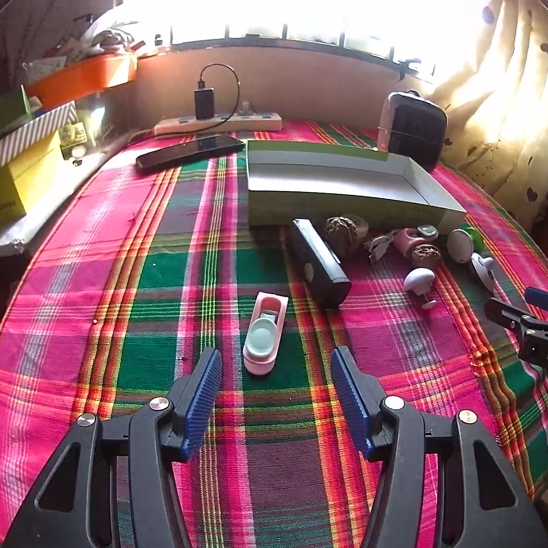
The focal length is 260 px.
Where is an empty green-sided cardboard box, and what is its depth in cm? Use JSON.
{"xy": [343, 177], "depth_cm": 30.7}
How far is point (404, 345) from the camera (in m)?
0.15
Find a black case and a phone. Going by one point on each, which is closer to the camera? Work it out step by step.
Black case: pixel (320, 264), depth ~ 16.1 cm
Phone: pixel (191, 152), depth ~ 32.1 cm
Compare the depths: 16.1 < 32.1
Closer: black case
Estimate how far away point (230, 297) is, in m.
0.17
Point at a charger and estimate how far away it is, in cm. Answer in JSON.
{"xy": [204, 103], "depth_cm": 40.2}
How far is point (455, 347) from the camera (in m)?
0.15
